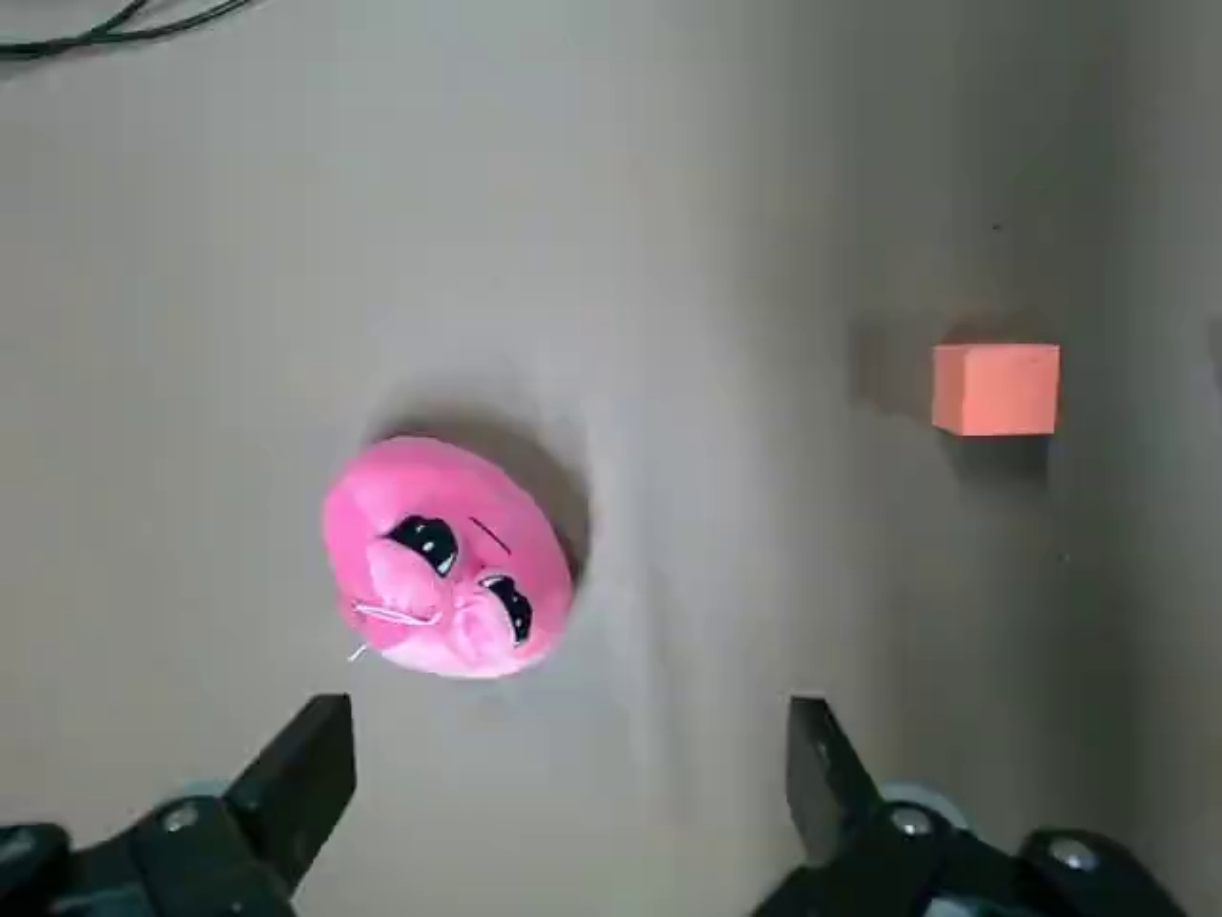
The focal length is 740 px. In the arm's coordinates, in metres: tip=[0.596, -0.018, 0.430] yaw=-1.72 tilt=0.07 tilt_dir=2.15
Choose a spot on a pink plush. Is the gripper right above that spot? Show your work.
Pink plush: pixel (447, 558)
Going straight down, the gripper lands at: (640, 439)
Gap right in the picture ≈ -0.110 m
Gap up in the picture ≈ -0.051 m
Picture right, in the arm's axes = (cos(yaw), sin(yaw)) = (cos(-1.72), sin(-1.72)) = (-0.149, -0.989)
Picture up, in the arm's axes = (-sin(yaw), cos(yaw)) = (0.989, -0.149)
Move = gap right × picture right + gap up × picture up = -0.110 × (-0.149, -0.989) + (-0.051) × (0.989, -0.149) = (-0.034, 0.116) m
New position = tip + move = (0.596, -0.018) + (-0.034, 0.116) = (0.562, 0.098) m
Distance to move = √((-0.034)² + 0.116²) = 0.121 m
Lined up (within 0.02 m)? 0.121 ≥ 0.02, so no
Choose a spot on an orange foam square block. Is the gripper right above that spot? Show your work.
Orange foam square block: pixel (995, 390)
Going straight down, the gripper lands at: (640, 439)
Gap right in the picture ≈ 0.245 m
Gap up in the picture ≈ 0.041 m
Picture right, in the arm's axes = (cos(yaw), sin(yaw)) = (cos(-1.72), sin(-1.72)) = (-0.149, -0.989)
Picture up, in the arm's axes = (-sin(yaw), cos(yaw)) = (0.989, -0.149)
Move = gap right × picture right + gap up × picture up = 0.245 × (-0.149, -0.989) + 0.041 × (0.989, -0.149) = (0.004, -0.248) m
New position = tip + move = (0.596, -0.018) + (0.004, -0.248) = (0.600, -0.266) m
Distance to move = √(0.004² + (-0.248)²) = 0.248 m
Lined up (within 0.02 m)? 0.248 ≥ 0.02, so no
